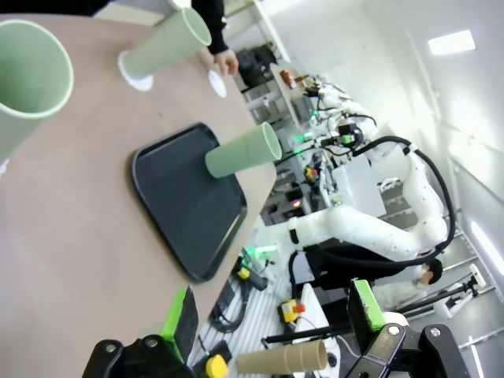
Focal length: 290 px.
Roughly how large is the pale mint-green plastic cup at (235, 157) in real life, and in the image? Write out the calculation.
True size ≈ 17.3 cm
Opposite edges: (209, 171), (277, 138)
Apparent size = sqrt((277 - 209)^2 + (171 - 138)^2) = 76 px
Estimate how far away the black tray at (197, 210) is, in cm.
57.6
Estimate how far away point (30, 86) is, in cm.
18.4
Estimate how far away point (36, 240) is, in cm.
25.2
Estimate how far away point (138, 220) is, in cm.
41.6
